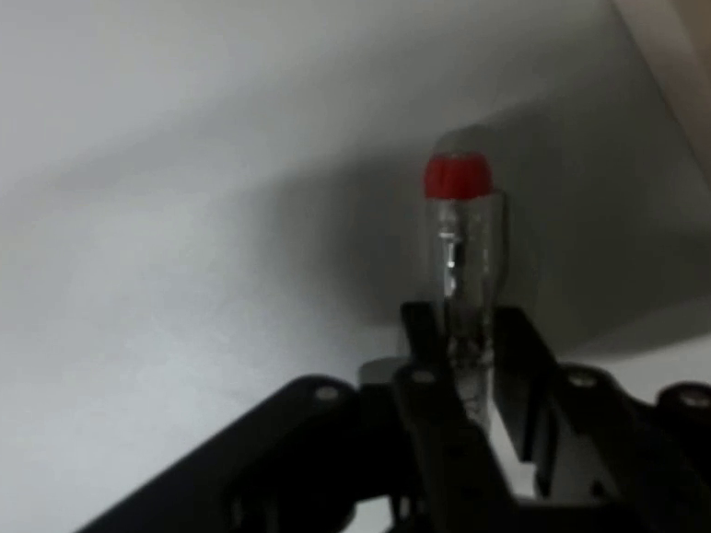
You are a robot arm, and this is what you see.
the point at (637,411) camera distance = 4.9 inches.
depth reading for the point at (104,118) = 6.3 inches.
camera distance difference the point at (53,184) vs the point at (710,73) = 1.0 inches.
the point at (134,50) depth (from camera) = 6.1 inches.
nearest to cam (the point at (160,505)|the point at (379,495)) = The point at (160,505).
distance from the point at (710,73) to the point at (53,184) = 5.9 inches.
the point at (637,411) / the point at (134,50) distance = 5.2 inches.
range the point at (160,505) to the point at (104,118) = 4.0 inches.
